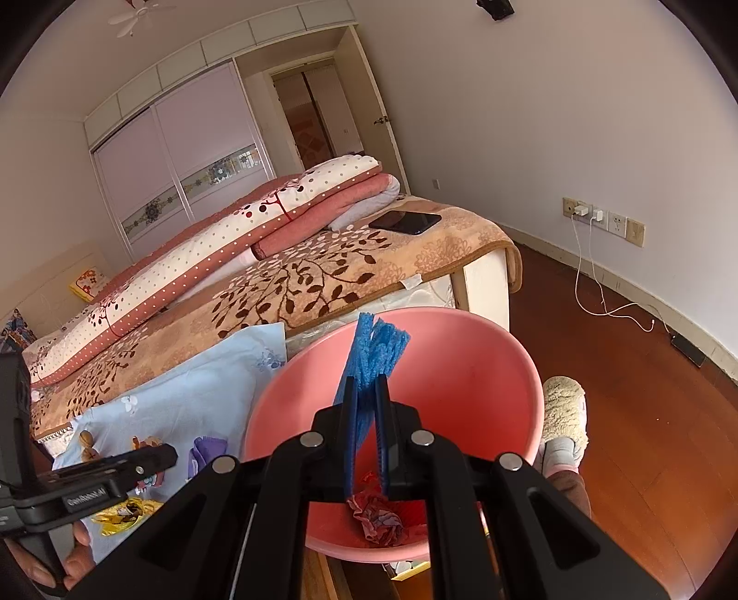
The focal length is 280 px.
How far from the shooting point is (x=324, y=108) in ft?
9.261

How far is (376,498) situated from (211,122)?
2.899 metres

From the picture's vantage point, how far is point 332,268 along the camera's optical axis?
1.572 feet

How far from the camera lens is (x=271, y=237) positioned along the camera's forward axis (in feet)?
2.055

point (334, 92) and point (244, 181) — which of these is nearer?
point (244, 181)

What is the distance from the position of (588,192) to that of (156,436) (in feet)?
4.732

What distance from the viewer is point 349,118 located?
294.6cm

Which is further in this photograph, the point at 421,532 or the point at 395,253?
the point at 395,253

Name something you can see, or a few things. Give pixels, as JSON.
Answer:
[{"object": "blue foam net", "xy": [371, 353]}]

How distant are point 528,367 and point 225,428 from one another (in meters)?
0.293

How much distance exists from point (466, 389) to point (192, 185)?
2.825 m

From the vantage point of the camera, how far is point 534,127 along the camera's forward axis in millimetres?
896

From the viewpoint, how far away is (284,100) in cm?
264.1

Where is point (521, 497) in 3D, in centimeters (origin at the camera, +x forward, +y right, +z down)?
(5.1, 3.8, 4.5)

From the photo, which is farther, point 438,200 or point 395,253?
point 438,200

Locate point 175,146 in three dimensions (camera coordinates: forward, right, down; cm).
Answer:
(186.6, -178.6, -156.2)

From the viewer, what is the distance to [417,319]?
27.3cm

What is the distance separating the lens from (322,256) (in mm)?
532
